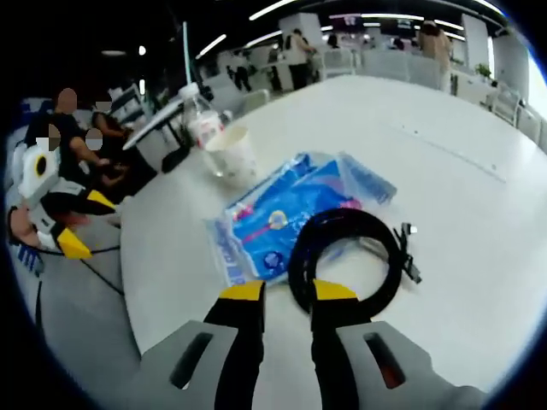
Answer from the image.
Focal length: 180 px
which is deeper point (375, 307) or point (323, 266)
Point (323, 266)

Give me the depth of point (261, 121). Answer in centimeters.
47.3 cm

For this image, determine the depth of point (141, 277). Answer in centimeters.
20.3 cm

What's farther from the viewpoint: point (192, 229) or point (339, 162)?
Point (192, 229)

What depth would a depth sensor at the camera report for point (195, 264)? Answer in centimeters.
20.2 cm

